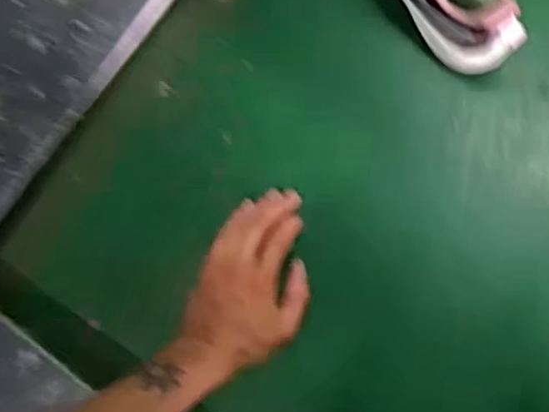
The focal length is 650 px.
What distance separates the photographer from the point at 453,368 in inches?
23.51

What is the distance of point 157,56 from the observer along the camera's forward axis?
625 millimetres

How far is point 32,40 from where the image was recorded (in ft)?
2.008

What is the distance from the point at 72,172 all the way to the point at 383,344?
0.324 m

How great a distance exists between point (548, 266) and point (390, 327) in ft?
0.498

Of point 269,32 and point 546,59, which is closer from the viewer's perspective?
point 546,59

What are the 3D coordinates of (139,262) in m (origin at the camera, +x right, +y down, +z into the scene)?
(-0.122, 0.049, 0.637)

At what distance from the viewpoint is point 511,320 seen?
587mm

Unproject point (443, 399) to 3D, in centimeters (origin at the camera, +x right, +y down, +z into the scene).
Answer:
(15.2, 16.9, 60.1)

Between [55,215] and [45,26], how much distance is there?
0.579 ft

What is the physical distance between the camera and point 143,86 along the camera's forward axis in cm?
62.1

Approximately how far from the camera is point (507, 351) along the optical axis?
1.939 feet

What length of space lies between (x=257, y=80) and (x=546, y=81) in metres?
0.275

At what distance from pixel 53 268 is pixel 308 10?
0.337m

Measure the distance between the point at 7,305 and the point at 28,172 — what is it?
0.386 feet

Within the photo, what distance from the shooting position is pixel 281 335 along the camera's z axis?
0.583 m

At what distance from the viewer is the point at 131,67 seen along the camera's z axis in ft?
2.058

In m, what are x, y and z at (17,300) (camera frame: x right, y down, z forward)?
(-0.221, 0.077, 0.619)

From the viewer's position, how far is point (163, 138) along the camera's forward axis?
627mm
